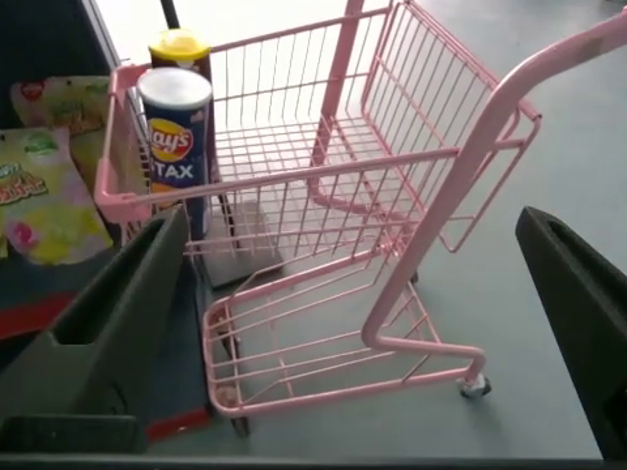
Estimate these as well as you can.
Measured from the camera, point (409, 342) is 75.0 centimeters away.
Depth-wise, of point (54, 119) and point (521, 22), the nearer is point (54, 119).
As the crow flies, point (504, 266) to point (54, 119) is 125.3 centimeters.
From where the picture was taken, point (82, 31) is about 64.2 centimeters away.
Between point (409, 342) and point (540, 26), the distance is 248.4 centimeters.
Point (504, 266) appears at a camera distance of 134.9 centimeters.
In this photo, of point (540, 26) and point (199, 118), the more distant one is point (540, 26).
Point (82, 31) and point (521, 22) sit about 260.9 centimeters from each other.
